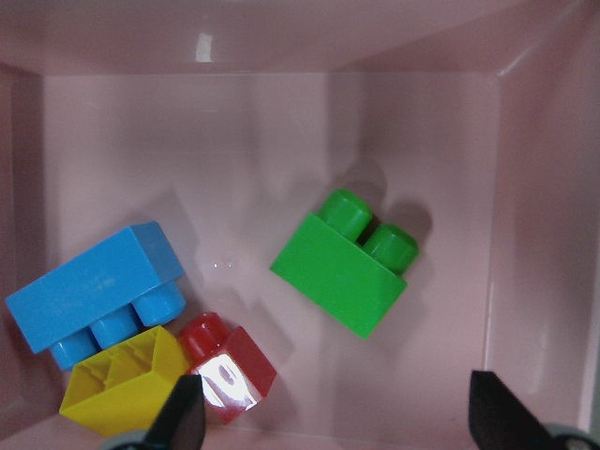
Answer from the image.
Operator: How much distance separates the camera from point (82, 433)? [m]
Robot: It's roughly 0.238 m from the lens.
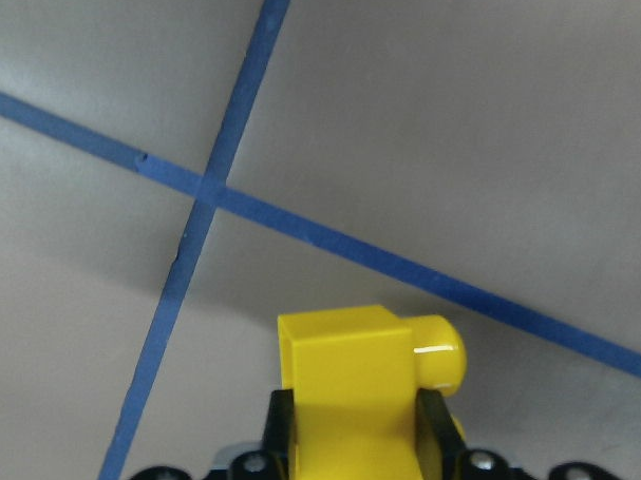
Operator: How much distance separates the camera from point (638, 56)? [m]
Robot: It's roughly 0.197 m from the lens.
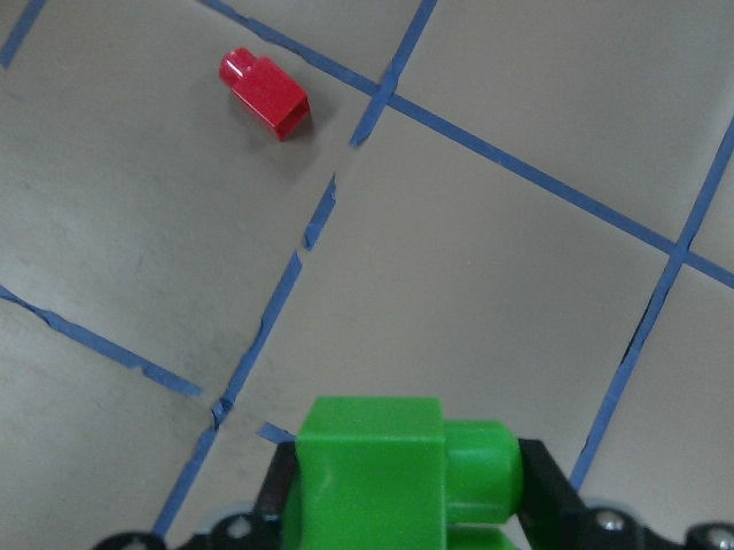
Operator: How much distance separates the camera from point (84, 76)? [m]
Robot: It's roughly 0.360 m from the lens.
